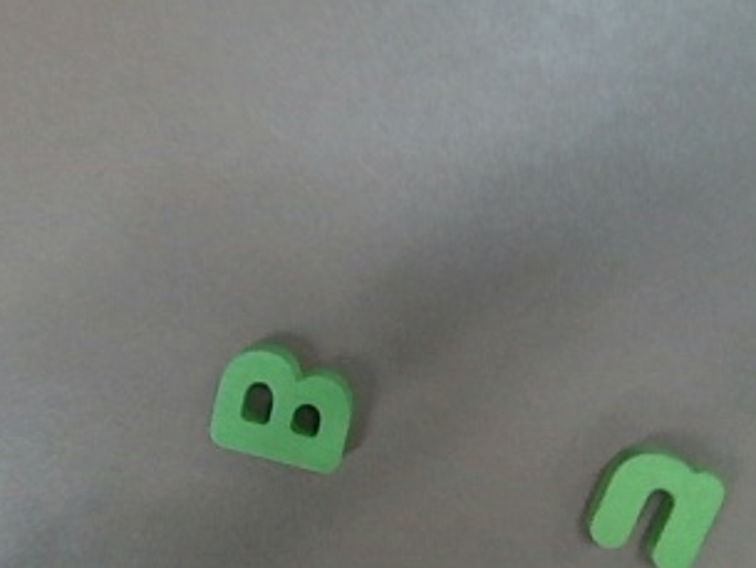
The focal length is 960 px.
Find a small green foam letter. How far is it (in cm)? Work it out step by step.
Pixel: (276, 415)
Opposite edges: (220, 389), (350, 422)
Apparent span = √((350 − 220)² + (422 − 389)²) = 134 px
Physical span ≈ 3.2 cm
Distance from the camera = focal length × physical span ÷ apparent span = 960 × 3.2 ÷ 134 = 22.9 cm
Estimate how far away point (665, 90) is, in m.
0.206
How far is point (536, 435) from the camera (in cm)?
22.0
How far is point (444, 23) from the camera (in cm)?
21.2
